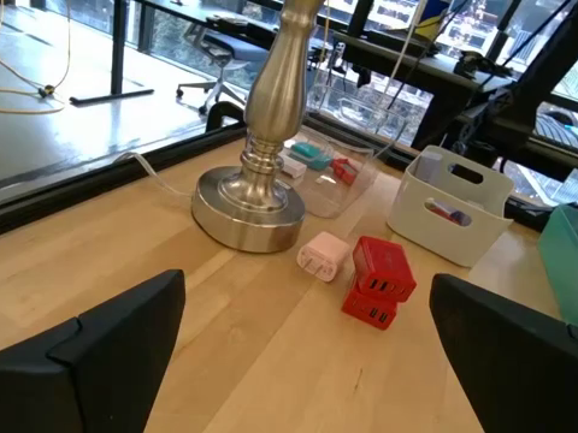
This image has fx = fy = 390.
Moving the red block seen at 388,283 which way, right or left, would make it more off-centre in the picture?
Answer: right
If the gripper closed right now aiming at the pink charger seen at 323,253, on which side of the gripper, from the camera's view, would the pink charger seen at 323,253 be left behind, right or left?
Answer: right
